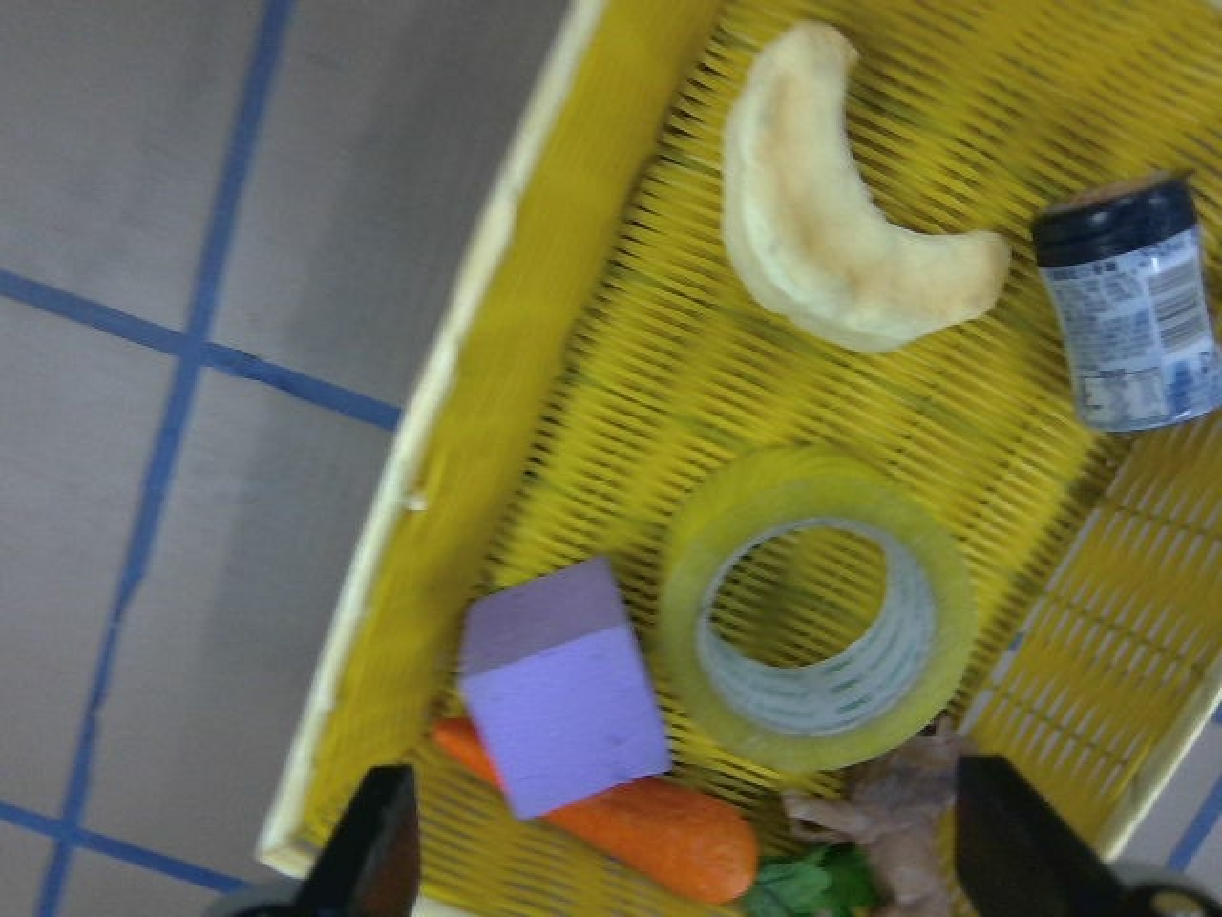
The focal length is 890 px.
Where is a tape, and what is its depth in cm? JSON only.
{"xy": [837, 711], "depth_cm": 32.9}
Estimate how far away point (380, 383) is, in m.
0.349
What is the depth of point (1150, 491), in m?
0.335
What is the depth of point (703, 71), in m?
0.313
